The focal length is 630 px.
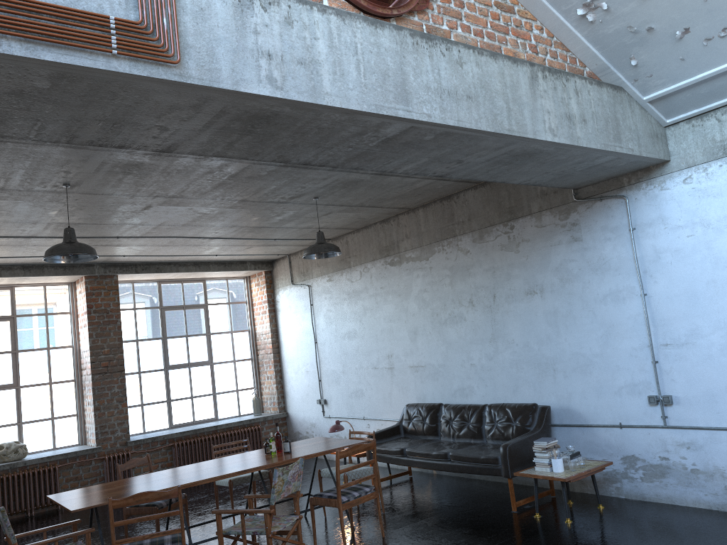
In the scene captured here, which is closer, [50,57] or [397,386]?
[50,57]

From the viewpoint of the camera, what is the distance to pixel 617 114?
583 centimetres

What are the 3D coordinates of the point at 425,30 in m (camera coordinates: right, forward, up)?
(0.45, 4.61, 1.77)

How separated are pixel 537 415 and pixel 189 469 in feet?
13.0

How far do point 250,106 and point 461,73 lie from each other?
1726 mm

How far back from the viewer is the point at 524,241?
7.77 m

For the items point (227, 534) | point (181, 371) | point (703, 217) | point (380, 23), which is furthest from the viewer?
point (181, 371)

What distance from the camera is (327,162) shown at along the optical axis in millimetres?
4967

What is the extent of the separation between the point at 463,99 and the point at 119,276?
8496 millimetres

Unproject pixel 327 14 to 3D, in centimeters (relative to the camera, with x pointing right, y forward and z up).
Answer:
(-22, 393, 161)

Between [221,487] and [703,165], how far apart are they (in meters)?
8.12

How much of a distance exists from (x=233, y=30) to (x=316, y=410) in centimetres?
905

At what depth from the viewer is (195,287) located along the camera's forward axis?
12.7m

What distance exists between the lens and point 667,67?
18.5ft

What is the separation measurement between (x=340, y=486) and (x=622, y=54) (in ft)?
15.7

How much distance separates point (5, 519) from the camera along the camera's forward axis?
5165 mm

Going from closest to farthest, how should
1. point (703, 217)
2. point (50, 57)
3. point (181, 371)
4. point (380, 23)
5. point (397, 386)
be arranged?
point (50, 57) → point (380, 23) → point (703, 217) → point (397, 386) → point (181, 371)

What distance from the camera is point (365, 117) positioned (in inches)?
161

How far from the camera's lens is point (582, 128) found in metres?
5.44

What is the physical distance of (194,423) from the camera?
1223cm

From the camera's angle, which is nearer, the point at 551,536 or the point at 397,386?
the point at 551,536

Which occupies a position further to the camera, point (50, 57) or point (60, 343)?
point (60, 343)

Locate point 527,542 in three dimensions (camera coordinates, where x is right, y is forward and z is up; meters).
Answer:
(1.50, 5.77, -2.48)
